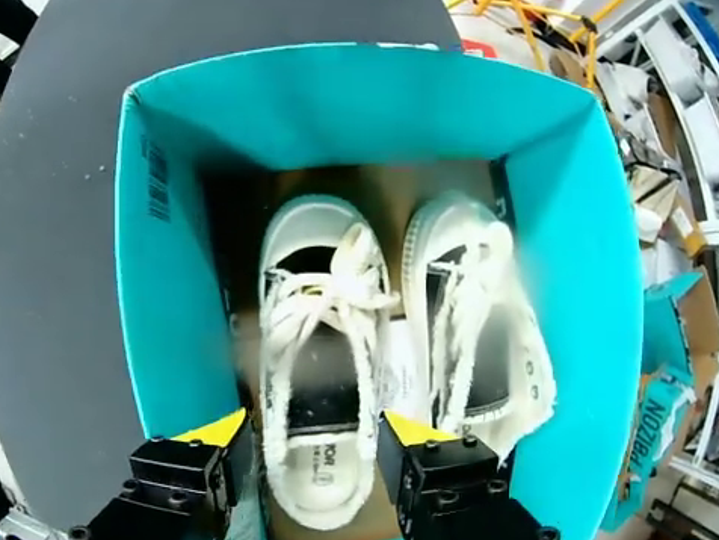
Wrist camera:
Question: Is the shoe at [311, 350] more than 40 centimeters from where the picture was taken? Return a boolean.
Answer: False

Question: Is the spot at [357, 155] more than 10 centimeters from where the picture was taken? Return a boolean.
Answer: True

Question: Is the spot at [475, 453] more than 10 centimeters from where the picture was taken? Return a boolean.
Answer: False

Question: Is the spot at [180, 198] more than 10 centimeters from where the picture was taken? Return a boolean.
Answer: True

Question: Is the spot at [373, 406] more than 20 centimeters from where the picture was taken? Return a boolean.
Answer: False

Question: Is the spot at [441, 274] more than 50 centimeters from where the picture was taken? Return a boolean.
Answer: False

